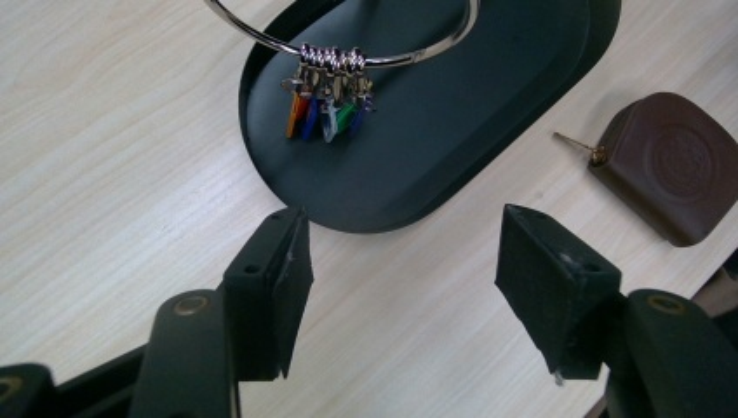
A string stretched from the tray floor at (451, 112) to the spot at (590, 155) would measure 11.7 cm.
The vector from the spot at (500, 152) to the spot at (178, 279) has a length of 23.8 cm.
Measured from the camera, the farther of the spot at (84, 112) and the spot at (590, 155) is the spot at (590, 155).
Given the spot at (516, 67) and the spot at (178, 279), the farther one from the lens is the spot at (516, 67).
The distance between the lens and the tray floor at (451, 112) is 27.2 cm.
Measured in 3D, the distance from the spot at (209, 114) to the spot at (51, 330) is 16.1 cm.
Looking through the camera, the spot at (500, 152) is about 27.8 cm away.
